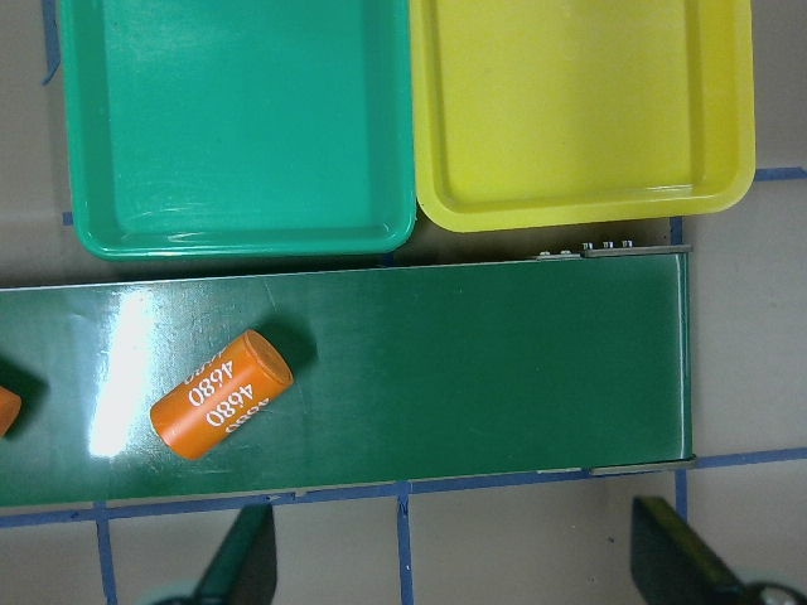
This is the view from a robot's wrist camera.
I need to line up with the orange cylinder at 247,374. How far sideways (cm)?
left 11.3 cm
What forward distance along the gripper's pointing direction separates the fingertips from the orange cylinder at 247,374 (cm)?
roughly 21.1 cm
